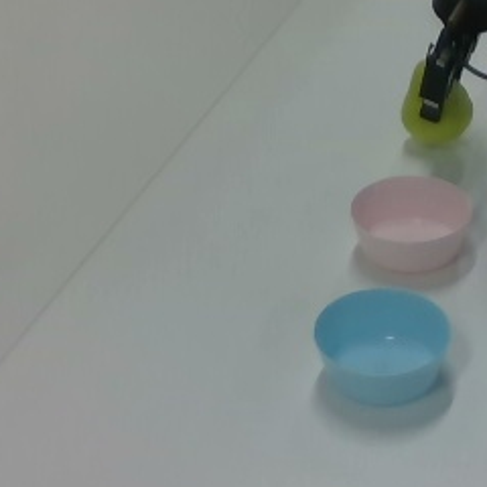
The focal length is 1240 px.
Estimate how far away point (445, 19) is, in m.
1.224
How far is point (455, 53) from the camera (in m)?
1.239
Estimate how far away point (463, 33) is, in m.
1.225
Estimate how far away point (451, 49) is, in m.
1.236
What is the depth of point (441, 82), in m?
1.240
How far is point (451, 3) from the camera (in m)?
1.207
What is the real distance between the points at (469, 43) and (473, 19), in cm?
4.5
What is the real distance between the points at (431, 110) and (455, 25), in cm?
11.1
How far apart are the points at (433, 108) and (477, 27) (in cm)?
11.2
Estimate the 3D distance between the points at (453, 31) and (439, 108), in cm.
10.3
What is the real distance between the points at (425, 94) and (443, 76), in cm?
4.2
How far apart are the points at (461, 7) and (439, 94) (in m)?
0.095
